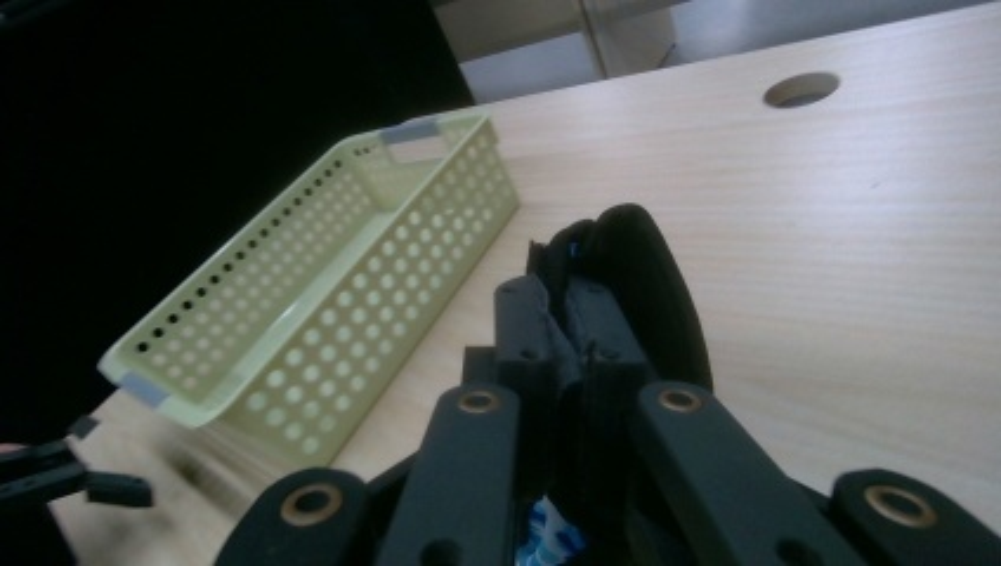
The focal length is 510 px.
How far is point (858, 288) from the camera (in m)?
0.25
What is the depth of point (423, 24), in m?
1.18
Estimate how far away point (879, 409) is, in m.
0.20
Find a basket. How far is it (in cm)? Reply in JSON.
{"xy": [296, 359], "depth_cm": 29.0}
